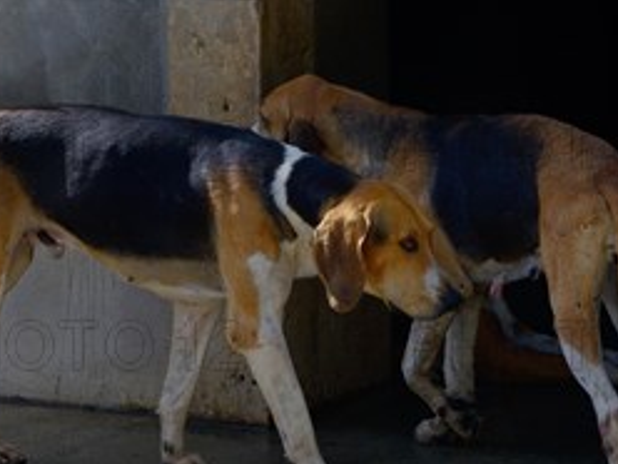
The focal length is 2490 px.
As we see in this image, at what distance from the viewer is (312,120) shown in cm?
776

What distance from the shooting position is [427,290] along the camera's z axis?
7.06m

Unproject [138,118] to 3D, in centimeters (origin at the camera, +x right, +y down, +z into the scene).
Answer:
(-52, -35, 763)

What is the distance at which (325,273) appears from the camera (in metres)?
7.00

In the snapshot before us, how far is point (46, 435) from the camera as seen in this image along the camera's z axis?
823cm

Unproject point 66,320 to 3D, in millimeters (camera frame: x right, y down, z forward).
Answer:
(-831, 303, 8514)

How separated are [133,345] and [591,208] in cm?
187

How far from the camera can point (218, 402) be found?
27.5ft

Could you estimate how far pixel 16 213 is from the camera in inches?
301

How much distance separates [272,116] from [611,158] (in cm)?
111

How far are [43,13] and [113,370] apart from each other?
48.5 inches

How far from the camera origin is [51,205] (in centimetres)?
760

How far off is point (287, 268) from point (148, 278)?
49cm

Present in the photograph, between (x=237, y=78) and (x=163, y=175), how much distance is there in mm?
749

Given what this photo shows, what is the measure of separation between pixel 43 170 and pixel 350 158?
94cm

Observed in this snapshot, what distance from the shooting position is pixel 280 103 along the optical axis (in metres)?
7.81

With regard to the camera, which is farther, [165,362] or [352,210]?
[165,362]

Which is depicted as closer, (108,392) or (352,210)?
(352,210)

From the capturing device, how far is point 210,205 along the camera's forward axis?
290 inches

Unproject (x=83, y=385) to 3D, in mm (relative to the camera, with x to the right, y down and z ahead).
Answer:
(-773, 526, 8535)
